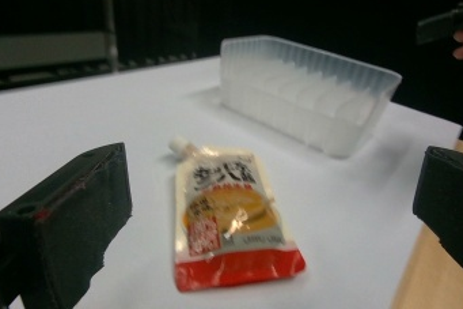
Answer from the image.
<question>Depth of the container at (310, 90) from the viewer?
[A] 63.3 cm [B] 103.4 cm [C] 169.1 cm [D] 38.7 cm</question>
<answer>D</answer>
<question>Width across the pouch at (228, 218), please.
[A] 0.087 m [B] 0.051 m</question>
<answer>A</answer>
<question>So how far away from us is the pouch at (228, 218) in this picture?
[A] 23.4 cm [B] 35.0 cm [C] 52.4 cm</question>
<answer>A</answer>
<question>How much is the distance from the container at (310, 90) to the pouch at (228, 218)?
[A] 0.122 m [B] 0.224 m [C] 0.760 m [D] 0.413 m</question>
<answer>B</answer>
